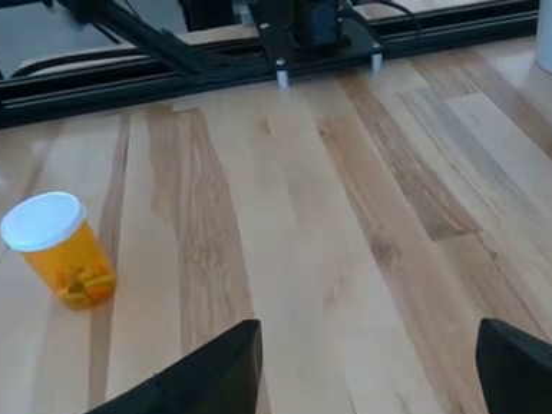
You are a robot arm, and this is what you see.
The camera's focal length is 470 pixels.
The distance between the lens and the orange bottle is 27.5 centimeters.
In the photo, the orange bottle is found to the left of the gripper.
